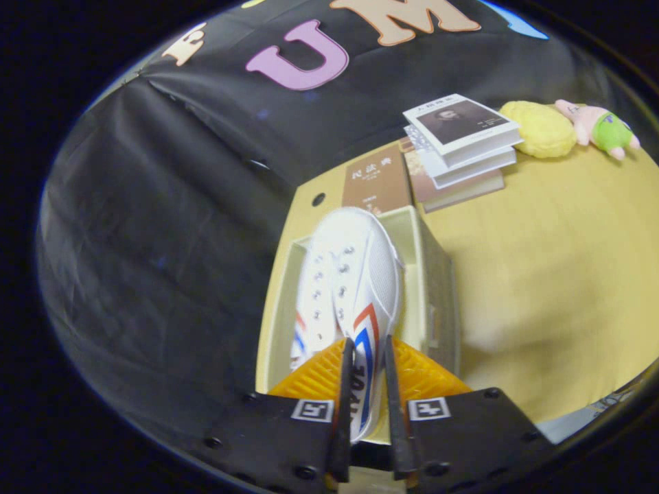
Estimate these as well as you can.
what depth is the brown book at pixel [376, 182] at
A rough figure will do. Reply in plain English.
The depth is 18 inches.

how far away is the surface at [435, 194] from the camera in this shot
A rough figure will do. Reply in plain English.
13 inches from the camera.

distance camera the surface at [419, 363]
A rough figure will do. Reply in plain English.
It's roughly 4 inches from the lens.

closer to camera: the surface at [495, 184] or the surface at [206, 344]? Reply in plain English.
The surface at [495, 184], by the look of it.

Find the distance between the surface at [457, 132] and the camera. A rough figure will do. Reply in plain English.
Around 11 inches.

